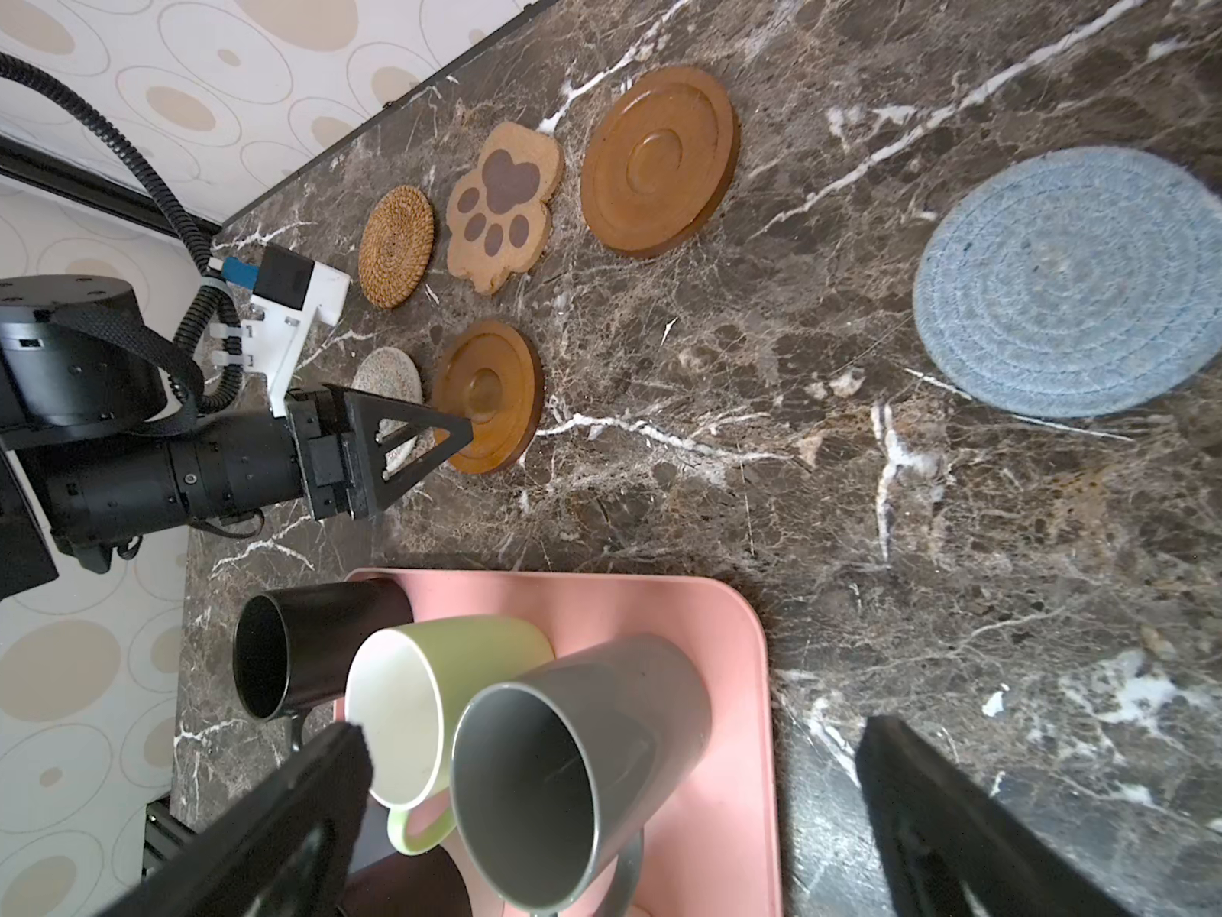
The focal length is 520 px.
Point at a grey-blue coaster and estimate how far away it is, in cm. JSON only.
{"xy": [1081, 265], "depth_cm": 21.4}
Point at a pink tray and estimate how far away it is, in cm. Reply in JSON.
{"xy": [709, 870], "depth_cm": 27.5}
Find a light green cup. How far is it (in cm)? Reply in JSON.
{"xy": [408, 676], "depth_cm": 30.3}
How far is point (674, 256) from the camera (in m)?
0.321
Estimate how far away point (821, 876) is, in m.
0.249
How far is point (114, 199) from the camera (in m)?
0.659
